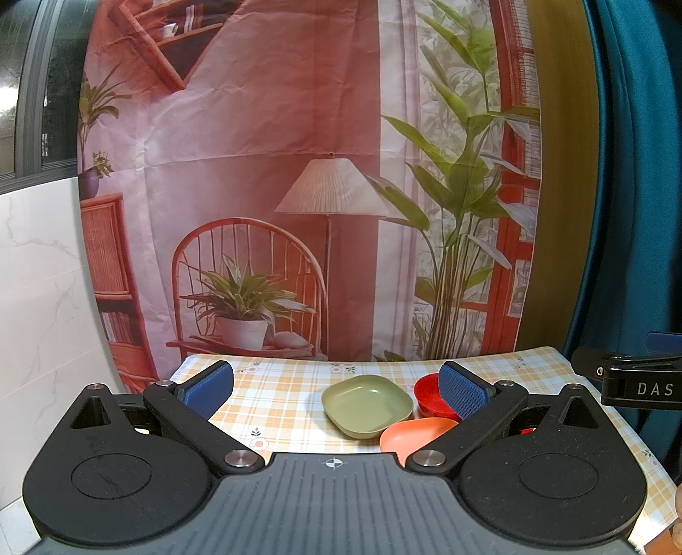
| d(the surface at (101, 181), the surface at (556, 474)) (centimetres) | 98.7 |
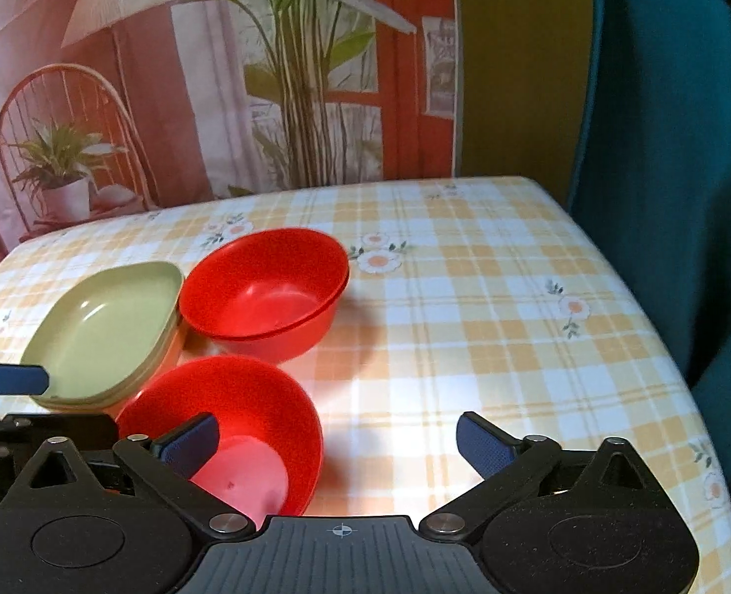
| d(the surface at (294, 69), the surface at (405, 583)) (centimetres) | 54.3 |
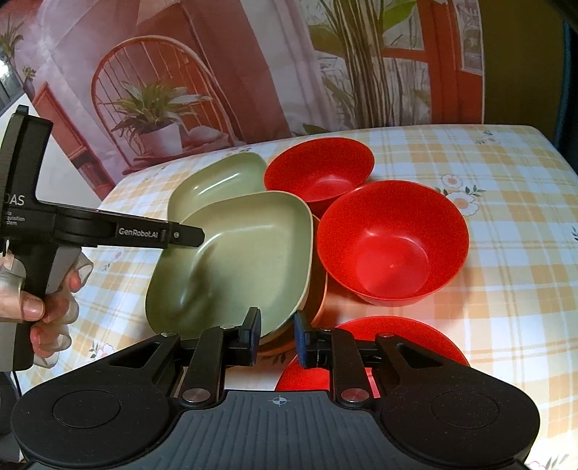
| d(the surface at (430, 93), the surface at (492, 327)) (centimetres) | 39.1 |
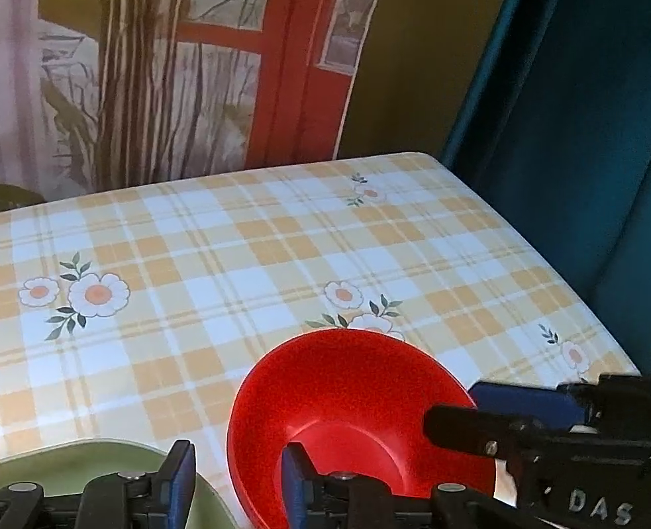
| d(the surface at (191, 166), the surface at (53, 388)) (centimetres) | 28.5 |
